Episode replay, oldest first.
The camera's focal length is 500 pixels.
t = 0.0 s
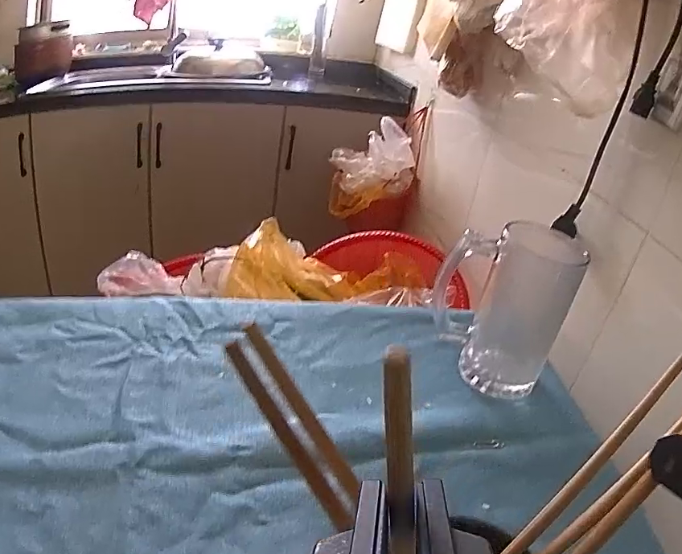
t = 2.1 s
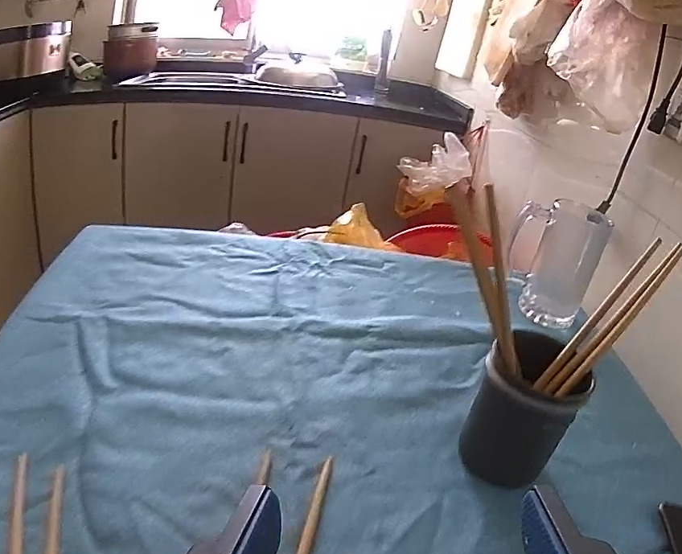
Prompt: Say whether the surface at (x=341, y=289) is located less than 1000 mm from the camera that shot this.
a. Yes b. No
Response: a. Yes

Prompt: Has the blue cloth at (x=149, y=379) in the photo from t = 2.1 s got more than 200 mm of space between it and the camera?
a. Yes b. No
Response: a. Yes

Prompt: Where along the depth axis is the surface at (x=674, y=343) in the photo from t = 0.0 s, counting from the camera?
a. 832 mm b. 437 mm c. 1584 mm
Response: b. 437 mm

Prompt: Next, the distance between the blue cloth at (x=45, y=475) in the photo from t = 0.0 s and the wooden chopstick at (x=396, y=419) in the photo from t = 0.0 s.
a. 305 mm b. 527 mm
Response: a. 305 mm

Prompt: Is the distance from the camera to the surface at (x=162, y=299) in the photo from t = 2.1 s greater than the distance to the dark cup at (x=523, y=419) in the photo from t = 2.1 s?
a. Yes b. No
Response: a. Yes

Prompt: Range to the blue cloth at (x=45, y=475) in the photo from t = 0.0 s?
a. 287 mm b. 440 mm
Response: a. 287 mm

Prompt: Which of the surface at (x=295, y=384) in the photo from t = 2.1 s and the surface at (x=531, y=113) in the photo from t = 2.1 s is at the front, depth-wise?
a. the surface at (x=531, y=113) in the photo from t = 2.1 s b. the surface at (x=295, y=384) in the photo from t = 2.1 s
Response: b. the surface at (x=295, y=384) in the photo from t = 2.1 s

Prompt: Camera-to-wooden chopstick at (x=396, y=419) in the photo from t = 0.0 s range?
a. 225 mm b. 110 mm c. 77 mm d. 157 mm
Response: b. 110 mm

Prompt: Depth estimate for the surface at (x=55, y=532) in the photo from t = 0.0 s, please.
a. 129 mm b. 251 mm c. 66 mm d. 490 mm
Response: b. 251 mm

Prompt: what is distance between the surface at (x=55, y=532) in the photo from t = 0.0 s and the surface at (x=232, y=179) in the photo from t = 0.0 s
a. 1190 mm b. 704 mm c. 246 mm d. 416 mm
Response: a. 1190 mm

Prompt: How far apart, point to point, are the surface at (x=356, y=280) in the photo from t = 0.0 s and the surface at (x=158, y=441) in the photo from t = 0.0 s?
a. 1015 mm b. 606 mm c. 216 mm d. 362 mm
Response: b. 606 mm

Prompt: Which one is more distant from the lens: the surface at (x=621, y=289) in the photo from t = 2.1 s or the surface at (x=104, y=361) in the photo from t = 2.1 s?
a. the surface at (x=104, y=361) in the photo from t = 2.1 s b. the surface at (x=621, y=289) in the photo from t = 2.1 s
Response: a. the surface at (x=104, y=361) in the photo from t = 2.1 s

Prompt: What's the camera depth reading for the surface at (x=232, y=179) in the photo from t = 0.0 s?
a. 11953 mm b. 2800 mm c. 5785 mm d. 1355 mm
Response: d. 1355 mm

